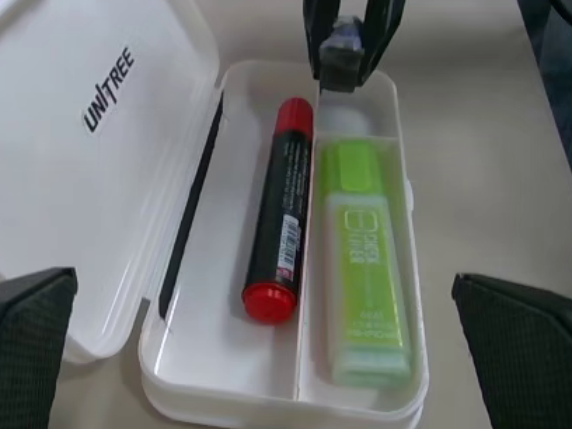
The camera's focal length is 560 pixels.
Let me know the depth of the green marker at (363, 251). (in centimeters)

20.4 cm.

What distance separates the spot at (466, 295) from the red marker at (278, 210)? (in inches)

4.4 in.

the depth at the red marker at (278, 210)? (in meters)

0.207 m.

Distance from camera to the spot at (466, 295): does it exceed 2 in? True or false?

True.

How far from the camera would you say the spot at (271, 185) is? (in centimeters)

22.0 cm.

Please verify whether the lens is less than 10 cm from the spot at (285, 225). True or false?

False.

